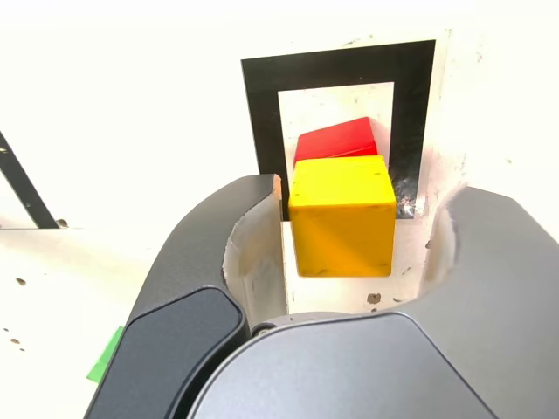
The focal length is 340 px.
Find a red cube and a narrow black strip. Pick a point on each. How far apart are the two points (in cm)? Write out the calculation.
Red cube: pixel (335, 140), depth ~ 17.7 cm
Narrow black strip: pixel (22, 188), depth ~ 25.2 cm
Gap across the image ~ 22.1 cm
Depth gap = 25.2 - 17.7 = 7.5 cm
Total distance = sqrt(gap across the image**2 + depth gap**2) = sqrt(22.1**2 + 7.5**2) = 23.3 cm
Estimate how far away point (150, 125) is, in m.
0.209
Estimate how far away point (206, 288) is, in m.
0.073
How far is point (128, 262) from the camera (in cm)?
28.2
